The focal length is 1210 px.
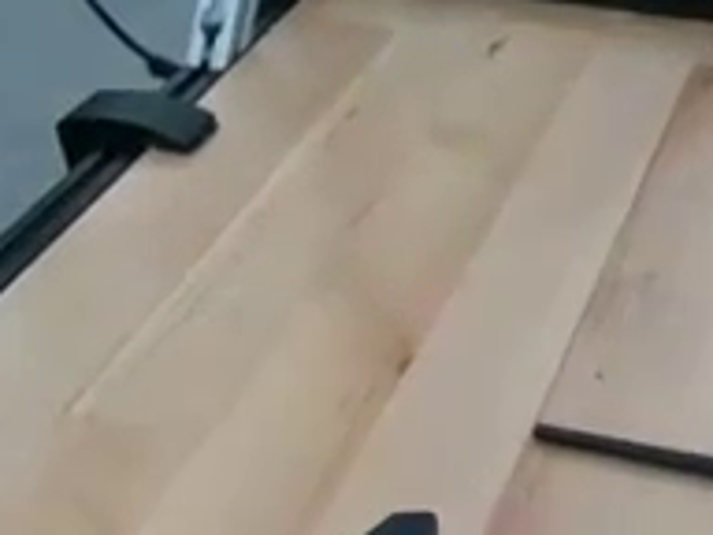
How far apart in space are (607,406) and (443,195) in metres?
0.132

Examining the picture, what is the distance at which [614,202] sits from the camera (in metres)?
0.452

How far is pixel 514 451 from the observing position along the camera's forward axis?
1.153ft

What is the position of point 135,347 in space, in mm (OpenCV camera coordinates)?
(-70, 27, 409)

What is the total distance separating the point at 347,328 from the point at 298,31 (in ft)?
0.732

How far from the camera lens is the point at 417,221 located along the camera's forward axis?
454mm

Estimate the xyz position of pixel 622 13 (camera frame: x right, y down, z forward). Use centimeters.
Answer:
(12.9, -12.2, 58.2)

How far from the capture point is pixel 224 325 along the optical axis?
1.361 ft

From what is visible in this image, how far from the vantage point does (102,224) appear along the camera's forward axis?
47.0 cm

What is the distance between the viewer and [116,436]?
37.6 centimetres

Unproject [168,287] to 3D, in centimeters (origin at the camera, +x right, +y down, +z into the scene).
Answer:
(-6.2, 0.8, 43.4)

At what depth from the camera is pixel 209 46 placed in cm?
57.0

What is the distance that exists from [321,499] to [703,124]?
0.810 ft

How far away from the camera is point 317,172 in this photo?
48.6 cm

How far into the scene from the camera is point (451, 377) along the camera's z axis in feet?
1.249

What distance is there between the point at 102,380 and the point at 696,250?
207mm
